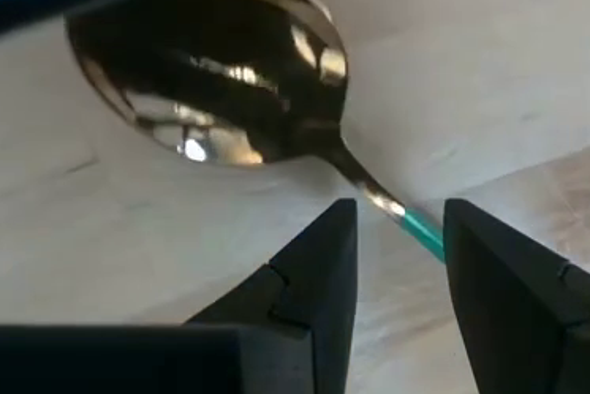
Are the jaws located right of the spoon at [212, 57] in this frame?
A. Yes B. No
A
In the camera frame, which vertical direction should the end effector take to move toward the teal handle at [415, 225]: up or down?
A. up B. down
B
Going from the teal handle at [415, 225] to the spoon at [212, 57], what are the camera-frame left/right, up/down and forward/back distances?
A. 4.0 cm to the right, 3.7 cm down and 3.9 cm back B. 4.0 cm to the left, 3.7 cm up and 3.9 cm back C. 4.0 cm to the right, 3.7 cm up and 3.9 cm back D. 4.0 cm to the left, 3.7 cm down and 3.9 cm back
B
